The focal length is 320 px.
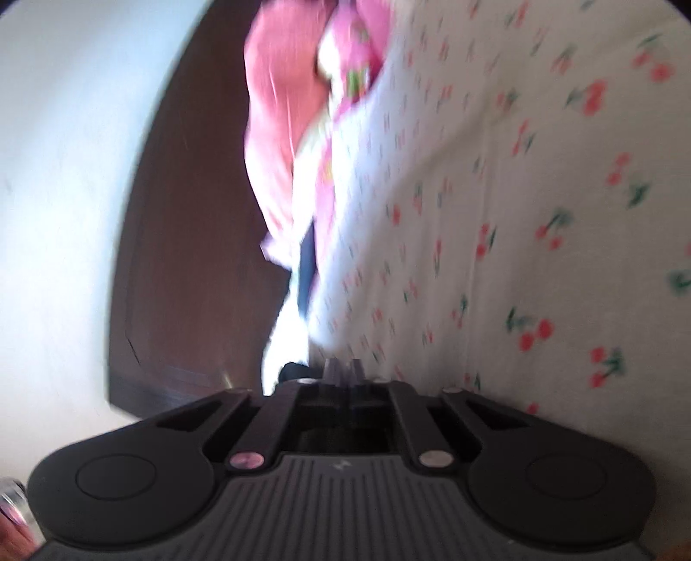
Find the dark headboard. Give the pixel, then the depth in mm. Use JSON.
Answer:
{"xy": [182, 258], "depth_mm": 756}

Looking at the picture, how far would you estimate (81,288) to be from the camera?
0.728 meters

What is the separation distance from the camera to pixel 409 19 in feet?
0.667

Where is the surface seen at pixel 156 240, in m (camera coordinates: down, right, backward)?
(-0.135, -0.499, -0.746)

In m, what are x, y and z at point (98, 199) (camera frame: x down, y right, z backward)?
(-0.274, -0.739, -0.729)

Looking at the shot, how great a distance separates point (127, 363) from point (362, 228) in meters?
0.845

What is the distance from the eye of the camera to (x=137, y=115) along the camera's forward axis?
742 millimetres

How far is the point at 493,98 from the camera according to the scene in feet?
0.348

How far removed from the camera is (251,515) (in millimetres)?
41

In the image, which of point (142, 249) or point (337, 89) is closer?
point (337, 89)

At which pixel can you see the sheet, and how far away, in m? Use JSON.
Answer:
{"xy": [518, 171], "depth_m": 0.092}

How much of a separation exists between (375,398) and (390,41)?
13.07 inches

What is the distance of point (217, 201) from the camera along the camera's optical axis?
75.7 centimetres

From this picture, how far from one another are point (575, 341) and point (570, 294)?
0.041ft

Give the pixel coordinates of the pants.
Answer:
[291, 370]

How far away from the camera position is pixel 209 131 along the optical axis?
2.430 feet

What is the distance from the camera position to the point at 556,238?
2.96 inches

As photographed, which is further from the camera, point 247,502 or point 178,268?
point 178,268

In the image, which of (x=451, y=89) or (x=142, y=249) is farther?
(x=142, y=249)

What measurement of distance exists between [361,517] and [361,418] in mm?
46
